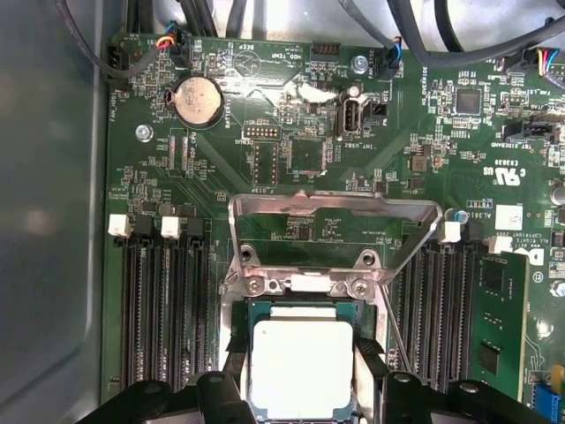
Is point (85, 223) less than 4 in out from the lens?
Answer: no
The metal load plate at pixel (335, 208) is how far from the camera in inches?
Answer: roughly 6.5 in
Depth reading at the motherboard at pixel (291, 150) in inches?
Answer: roughly 6.3 in
Work out how far the motherboard at pixel (291, 150) is from the metal load plate at pixel (335, 208). Give it in inches.
Answer: roughly 1.3 in
